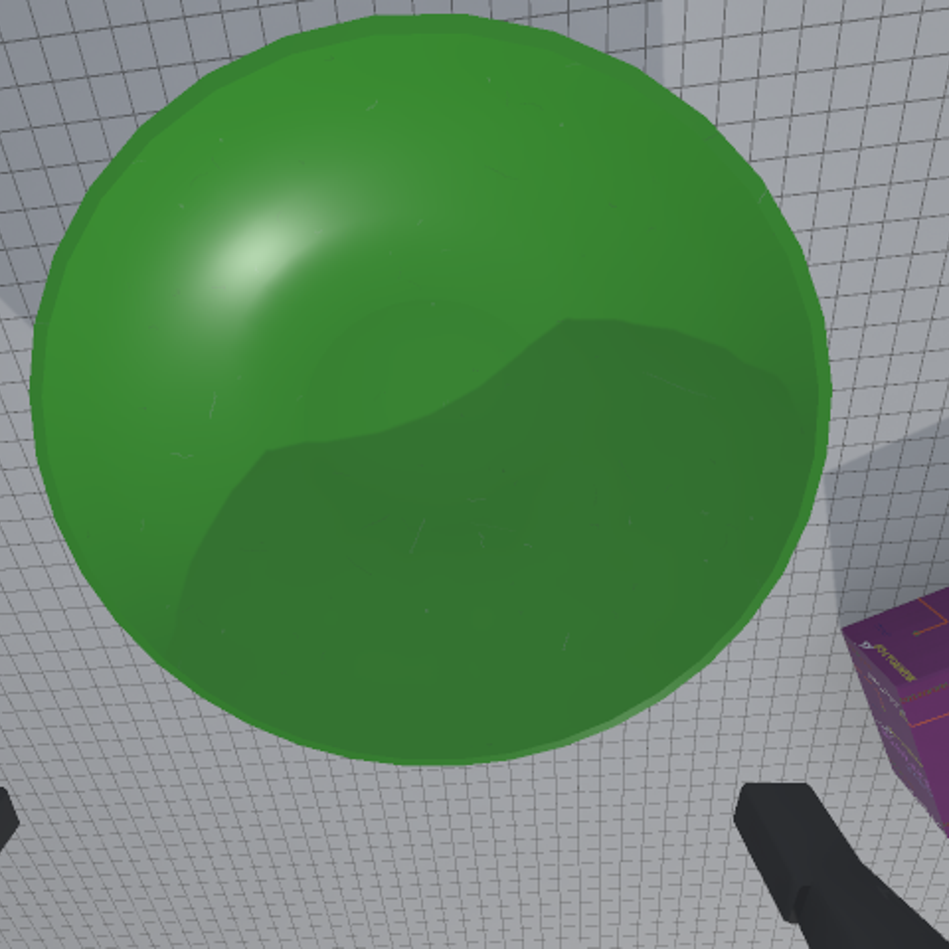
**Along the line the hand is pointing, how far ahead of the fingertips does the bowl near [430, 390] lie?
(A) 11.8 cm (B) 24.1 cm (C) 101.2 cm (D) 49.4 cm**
(A) 11.8 cm

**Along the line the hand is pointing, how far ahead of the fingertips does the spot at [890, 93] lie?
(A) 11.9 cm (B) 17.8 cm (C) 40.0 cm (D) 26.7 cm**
(A) 11.9 cm

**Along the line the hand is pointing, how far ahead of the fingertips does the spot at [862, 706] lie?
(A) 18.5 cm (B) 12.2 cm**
(B) 12.2 cm

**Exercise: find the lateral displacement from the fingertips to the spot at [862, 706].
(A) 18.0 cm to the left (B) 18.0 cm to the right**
(B) 18.0 cm to the right

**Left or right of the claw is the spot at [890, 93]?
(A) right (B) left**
(A) right

